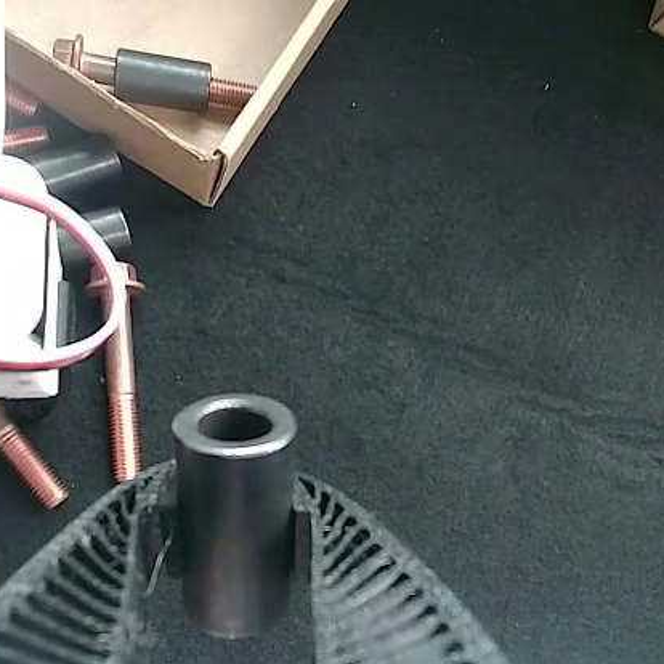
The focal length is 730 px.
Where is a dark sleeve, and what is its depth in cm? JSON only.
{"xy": [233, 538], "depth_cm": 11.9}
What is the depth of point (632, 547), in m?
0.299
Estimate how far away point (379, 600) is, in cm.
9.8
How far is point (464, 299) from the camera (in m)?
0.314
